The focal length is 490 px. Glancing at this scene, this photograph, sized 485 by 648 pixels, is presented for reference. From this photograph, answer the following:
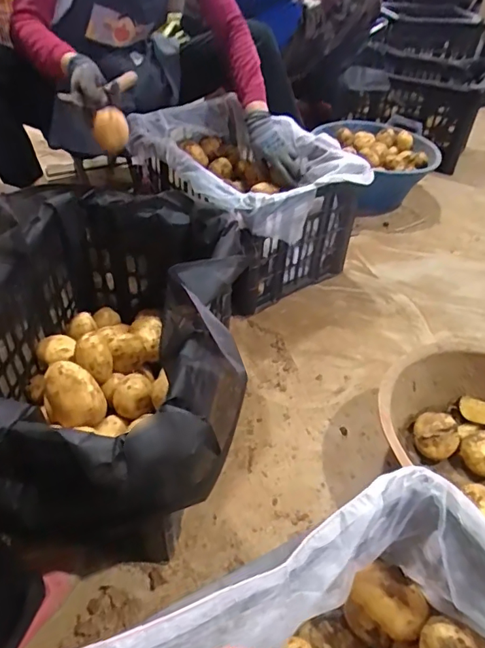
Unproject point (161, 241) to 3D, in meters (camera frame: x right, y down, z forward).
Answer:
(-0.155, -0.158, 0.933)

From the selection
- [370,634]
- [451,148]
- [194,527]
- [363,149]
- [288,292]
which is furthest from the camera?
[451,148]

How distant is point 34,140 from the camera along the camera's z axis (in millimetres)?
1617

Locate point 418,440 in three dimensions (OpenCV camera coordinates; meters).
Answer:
(0.303, 0.201, 0.840)

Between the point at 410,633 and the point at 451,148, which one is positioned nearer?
the point at 410,633

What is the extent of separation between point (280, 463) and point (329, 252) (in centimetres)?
56.1

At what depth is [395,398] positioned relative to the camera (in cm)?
85.6

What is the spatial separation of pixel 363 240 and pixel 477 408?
2.043 ft

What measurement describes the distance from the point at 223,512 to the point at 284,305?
52.7cm

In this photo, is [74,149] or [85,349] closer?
[85,349]

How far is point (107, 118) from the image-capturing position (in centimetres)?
80.6

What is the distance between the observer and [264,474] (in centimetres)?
81.3

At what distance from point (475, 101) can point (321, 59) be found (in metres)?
0.556

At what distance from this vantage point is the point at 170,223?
0.892m

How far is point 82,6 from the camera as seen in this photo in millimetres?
1107

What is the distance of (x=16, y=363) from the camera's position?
2.617ft

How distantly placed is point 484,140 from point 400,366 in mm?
1480

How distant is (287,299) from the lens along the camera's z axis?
115.6cm

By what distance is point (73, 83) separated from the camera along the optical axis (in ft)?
3.015

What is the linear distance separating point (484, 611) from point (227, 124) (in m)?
1.223

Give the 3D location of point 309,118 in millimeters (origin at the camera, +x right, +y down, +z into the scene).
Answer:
(274, -840, 1995)

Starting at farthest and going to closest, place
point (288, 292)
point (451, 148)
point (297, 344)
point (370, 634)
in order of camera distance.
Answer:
point (451, 148)
point (288, 292)
point (297, 344)
point (370, 634)

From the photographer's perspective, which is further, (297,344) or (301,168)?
(301,168)
